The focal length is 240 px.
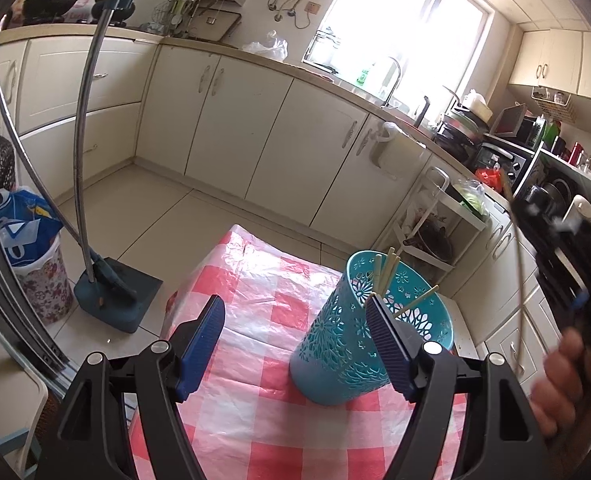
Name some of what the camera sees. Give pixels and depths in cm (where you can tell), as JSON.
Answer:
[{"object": "teal perforated holder", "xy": [359, 326], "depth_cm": 17.3}, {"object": "chopstick", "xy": [521, 262]}]

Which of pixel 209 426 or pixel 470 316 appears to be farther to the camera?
pixel 470 316

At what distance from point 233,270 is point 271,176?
0.894 m

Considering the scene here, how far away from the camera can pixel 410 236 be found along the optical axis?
39.81 inches

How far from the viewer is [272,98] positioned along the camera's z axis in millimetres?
957

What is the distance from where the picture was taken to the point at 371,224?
125.4 cm

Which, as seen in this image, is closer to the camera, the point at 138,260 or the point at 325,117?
the point at 138,260

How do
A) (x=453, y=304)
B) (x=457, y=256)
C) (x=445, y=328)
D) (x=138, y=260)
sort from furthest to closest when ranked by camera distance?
(x=457, y=256) → (x=453, y=304) → (x=138, y=260) → (x=445, y=328)

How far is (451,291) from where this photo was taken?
3.388 feet

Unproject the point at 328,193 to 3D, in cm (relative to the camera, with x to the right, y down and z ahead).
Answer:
(16.3, -23.1, 119.2)

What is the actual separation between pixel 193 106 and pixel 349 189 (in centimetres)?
88.7

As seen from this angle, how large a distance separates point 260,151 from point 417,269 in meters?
0.983

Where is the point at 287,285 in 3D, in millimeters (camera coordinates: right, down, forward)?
(-13, 73, 381)

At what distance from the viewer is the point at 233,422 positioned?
0.614 ft

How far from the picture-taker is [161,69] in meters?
0.868

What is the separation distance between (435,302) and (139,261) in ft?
2.995

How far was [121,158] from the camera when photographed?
104.3 cm

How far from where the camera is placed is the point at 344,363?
0.189 m
